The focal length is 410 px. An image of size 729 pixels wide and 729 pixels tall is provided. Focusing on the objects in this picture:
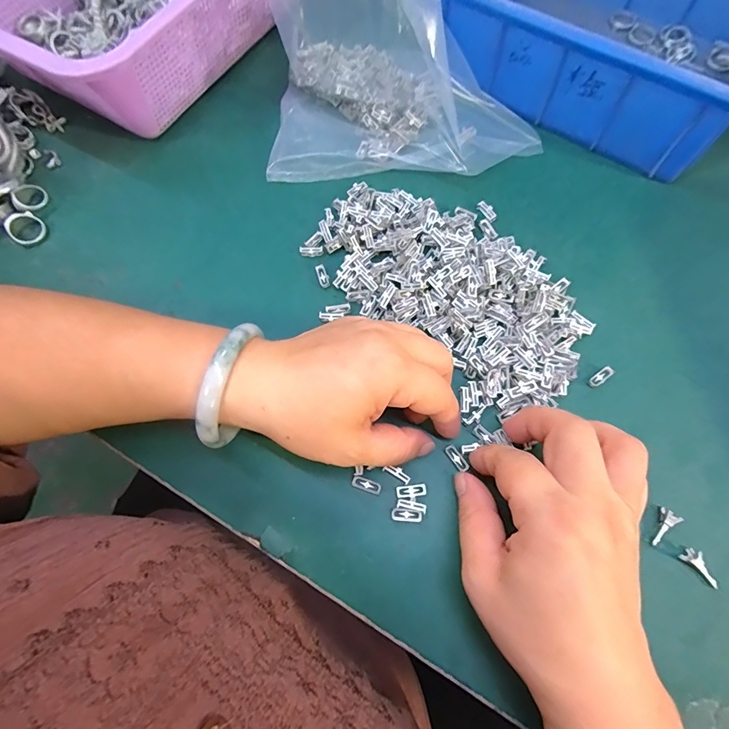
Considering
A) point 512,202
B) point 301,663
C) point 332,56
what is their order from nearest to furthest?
point 301,663 < point 512,202 < point 332,56

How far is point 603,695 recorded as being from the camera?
153mm

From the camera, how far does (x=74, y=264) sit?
29.1 cm

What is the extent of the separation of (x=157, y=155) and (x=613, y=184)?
357 mm

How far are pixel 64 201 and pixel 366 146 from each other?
23.5cm

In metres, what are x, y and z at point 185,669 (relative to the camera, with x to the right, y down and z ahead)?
(-0.072, 0.123, 0.164)

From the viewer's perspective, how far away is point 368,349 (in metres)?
0.192

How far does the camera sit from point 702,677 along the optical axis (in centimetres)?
20.0

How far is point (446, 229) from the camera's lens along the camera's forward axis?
0.918ft

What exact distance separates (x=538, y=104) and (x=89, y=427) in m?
0.382

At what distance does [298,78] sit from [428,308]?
237mm

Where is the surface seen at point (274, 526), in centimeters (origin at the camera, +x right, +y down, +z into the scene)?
(-5.1, 9.2, 22.9)

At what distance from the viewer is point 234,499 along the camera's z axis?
23.6 centimetres

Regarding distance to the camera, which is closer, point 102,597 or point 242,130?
point 102,597

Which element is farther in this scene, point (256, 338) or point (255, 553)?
point (255, 553)

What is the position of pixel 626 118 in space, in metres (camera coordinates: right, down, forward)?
(0.183, -0.172, 0.284)

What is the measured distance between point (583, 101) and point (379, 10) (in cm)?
17.5

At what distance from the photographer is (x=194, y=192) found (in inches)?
12.07

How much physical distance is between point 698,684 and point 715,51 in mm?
456

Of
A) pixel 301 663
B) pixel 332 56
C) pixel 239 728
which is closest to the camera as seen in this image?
pixel 239 728

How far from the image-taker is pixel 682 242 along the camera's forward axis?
28.6 centimetres

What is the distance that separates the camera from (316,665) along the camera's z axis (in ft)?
0.659

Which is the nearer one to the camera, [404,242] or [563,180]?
[404,242]
